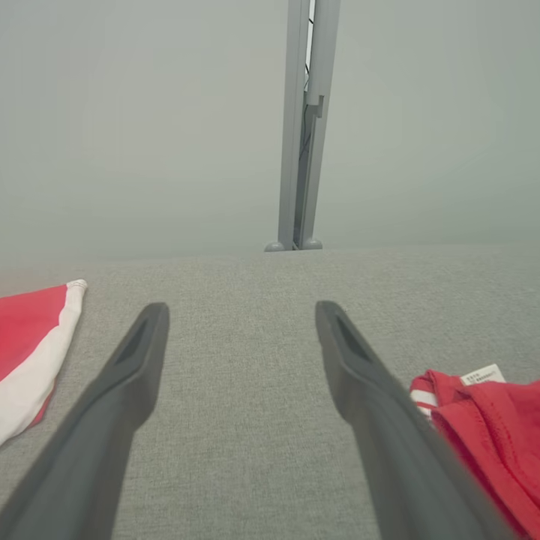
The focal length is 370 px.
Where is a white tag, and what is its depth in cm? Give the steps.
Position in the image: (487, 373)
Edge pixels: (462, 376), (501, 372)
Span in pixels = sqrt((501 - 462)**2 + (376 - 372)**2) = 39 px
Actual span ~ 2.3 cm
Distance = focal length * actual span / span in pixels = 370 * 2.3 / 39 = 21.8 cm
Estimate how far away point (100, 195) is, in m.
0.655
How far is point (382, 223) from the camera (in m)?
0.732
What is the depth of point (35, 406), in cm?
22.9
